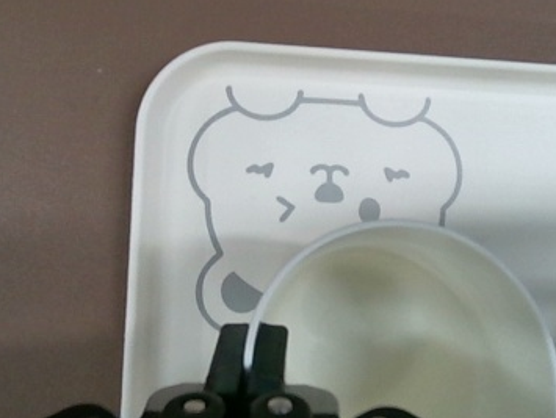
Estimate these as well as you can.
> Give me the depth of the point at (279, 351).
Its depth is about 15.0 centimetres.
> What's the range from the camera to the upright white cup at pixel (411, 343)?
I'd estimate 21.0 centimetres.
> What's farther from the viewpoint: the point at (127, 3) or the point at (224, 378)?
The point at (127, 3) is more distant.
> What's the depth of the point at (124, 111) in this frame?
It's 22.0 centimetres away.
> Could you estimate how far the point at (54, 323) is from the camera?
Close to 21.5 centimetres.
